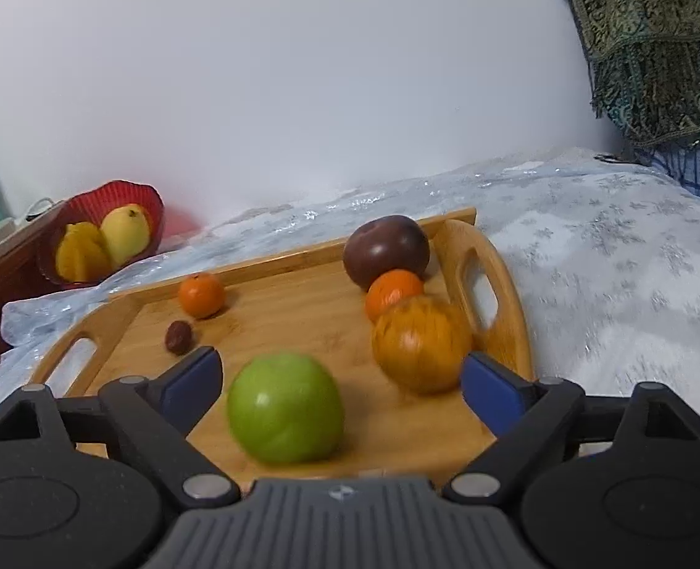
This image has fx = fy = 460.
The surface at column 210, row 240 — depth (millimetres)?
643 millimetres.
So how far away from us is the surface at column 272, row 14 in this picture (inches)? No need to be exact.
23 inches.
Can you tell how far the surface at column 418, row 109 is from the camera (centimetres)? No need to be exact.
66 centimetres.
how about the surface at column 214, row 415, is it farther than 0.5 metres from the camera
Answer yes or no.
No.
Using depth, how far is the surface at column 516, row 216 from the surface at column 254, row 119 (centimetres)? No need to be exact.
45 centimetres.
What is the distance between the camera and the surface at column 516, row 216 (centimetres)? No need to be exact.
42 centimetres.
